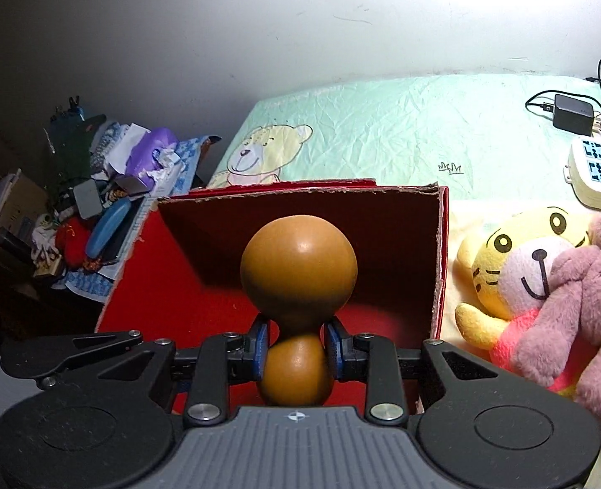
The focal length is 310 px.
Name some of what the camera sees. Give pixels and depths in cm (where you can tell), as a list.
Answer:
- plush toys (540,291): 16.9 cm
- open red box (440,266)
- brown gourd (298,266): 10.0 cm

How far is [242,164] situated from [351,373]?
450 mm

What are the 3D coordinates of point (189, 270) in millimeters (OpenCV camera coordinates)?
(-126, 30, 339)

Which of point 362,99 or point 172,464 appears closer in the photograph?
point 172,464

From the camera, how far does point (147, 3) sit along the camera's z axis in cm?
39.4

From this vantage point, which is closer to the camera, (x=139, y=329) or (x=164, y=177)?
(x=139, y=329)

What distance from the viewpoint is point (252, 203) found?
261mm

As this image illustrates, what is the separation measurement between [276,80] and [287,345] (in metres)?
0.545

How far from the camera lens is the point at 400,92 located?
0.450 meters

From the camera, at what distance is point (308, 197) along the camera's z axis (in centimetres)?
23.7

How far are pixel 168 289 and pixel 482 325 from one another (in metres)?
0.298

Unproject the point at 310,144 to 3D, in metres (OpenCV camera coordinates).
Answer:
(0.016, -0.152, 0.457)

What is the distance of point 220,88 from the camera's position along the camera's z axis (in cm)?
56.4

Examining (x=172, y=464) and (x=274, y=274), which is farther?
(x=274, y=274)

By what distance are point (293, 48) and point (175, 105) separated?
0.311 m

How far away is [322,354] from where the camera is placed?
11.2cm

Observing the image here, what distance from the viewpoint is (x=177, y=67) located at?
0.526 meters

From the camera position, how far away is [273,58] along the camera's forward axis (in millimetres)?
490
